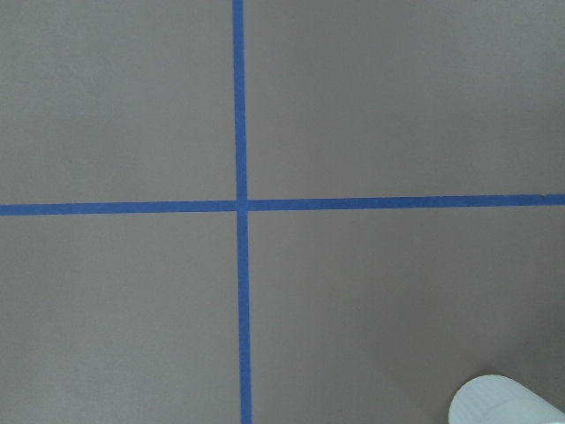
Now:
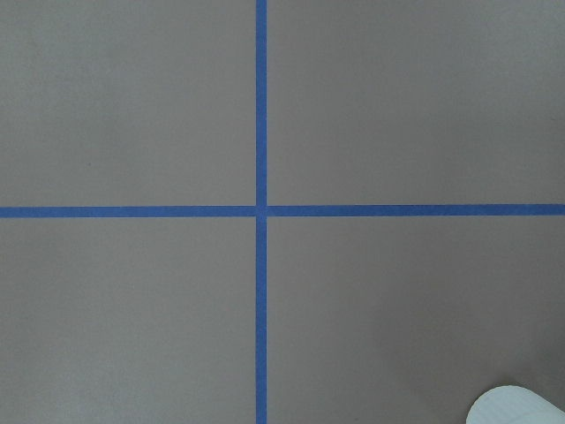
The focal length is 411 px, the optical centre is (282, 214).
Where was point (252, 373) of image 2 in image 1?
[236, 367]
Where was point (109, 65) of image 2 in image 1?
[89, 64]
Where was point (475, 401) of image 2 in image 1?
[457, 391]
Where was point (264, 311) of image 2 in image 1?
[246, 305]
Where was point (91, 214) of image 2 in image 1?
[72, 211]
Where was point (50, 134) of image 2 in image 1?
[31, 133]
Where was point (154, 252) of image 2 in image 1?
[135, 248]
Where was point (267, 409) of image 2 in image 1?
[251, 403]
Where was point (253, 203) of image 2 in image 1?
[234, 198]
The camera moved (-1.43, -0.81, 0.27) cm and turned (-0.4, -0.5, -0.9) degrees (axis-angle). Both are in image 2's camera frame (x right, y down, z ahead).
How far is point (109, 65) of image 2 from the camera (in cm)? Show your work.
Match in image 1: (89, 64)
Lens distortion: small
With the camera's turn undone = (89, 64) rotated by (0.4, 0.5, 0.9) degrees = (95, 58)
Shift in x = 95 - 109 = -14 px
Pixels from centre = 95 - 282 = -187 px
Depth = (focal length × move right - pixels from centre × move ahead) / shift = (411 × (-1.43) - (-187) × 0.27) / (-14) = (-587.73 - (-50.49)) / (-14) = -537.24 / (-14) = 38.4 cm
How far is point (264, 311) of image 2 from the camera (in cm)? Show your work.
Match in image 1: (246, 305)
Lens distortion: small
With the camera's turn undone = (246, 305) rotated by (0.4, 0.5, 0.9) degrees = (248, 301)
Shift in x = 248 - 264 = -16 px
Pixels from centre = 248 - 282 = -34 px
Depth = (focal length × move right - pixels from centre × move ahead) / shift = (411 × (-1.43) - (-34) × 0.27) / (-16) = (-587.73 - (-9.18)) / (-16) = -578.55 / (-16) = 36.2 cm
